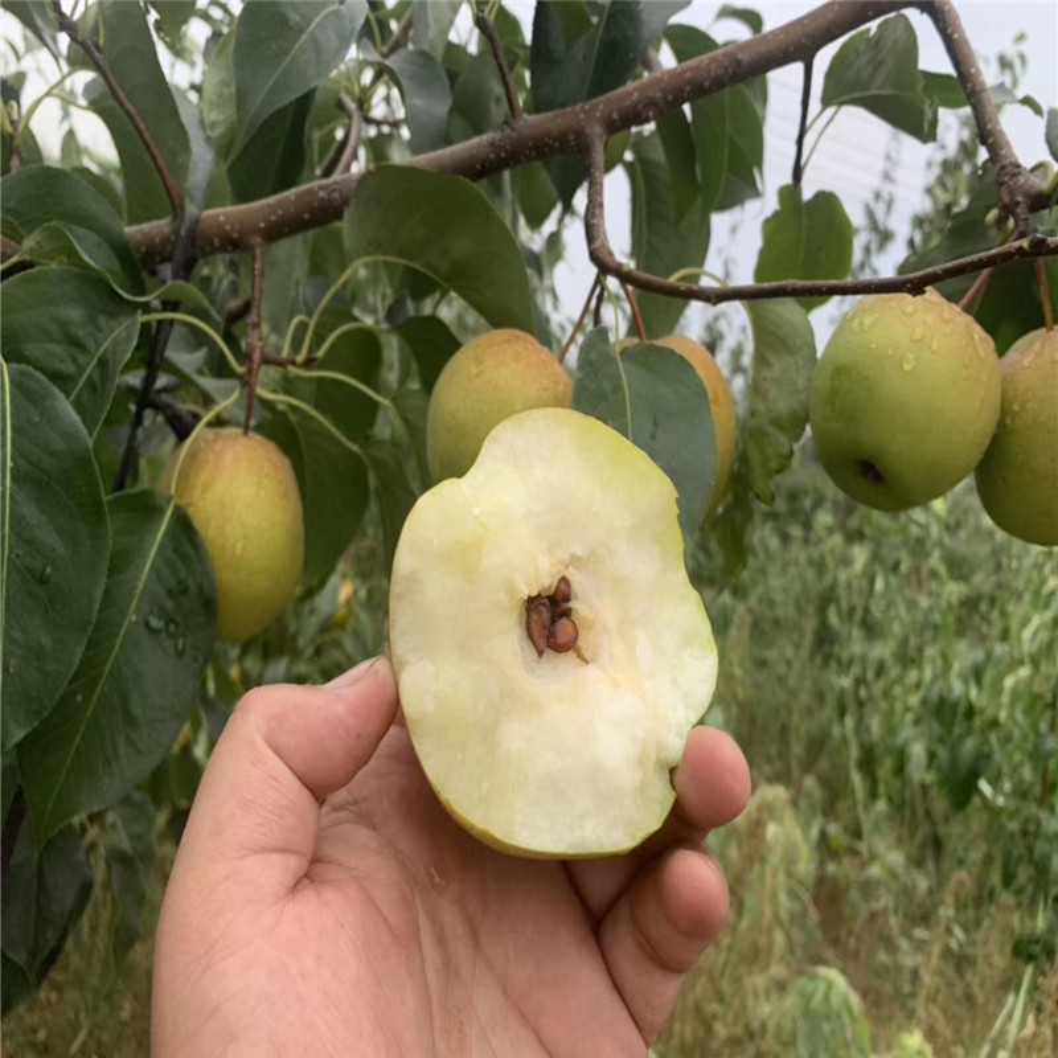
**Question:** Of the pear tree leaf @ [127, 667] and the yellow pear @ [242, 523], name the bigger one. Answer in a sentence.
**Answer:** The pear tree leaf is the larger one.

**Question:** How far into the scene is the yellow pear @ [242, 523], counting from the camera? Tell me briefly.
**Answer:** 48.2 centimetres, roughly.

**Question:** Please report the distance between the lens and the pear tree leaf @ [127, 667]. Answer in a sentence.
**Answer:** It's roughly 45.6 centimetres from the lens.

